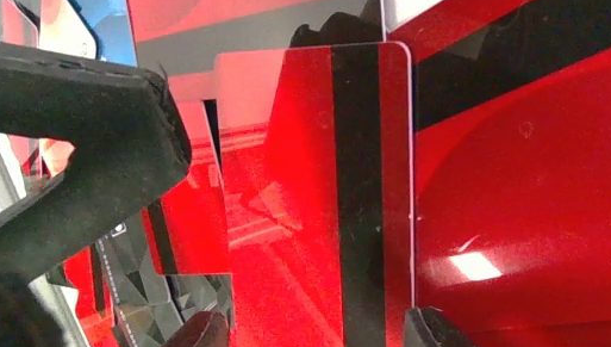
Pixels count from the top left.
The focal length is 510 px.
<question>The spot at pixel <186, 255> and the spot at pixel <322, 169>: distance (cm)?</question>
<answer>6.6 cm.</answer>
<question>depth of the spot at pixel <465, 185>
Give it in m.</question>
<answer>0.085 m.</answer>
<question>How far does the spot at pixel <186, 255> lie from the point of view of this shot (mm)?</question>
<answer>153 mm.</answer>
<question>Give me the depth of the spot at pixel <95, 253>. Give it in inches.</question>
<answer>8.6 in.</answer>
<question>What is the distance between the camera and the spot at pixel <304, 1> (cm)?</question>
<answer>10.1 cm.</answer>
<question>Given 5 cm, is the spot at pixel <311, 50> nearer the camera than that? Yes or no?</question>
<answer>No.</answer>
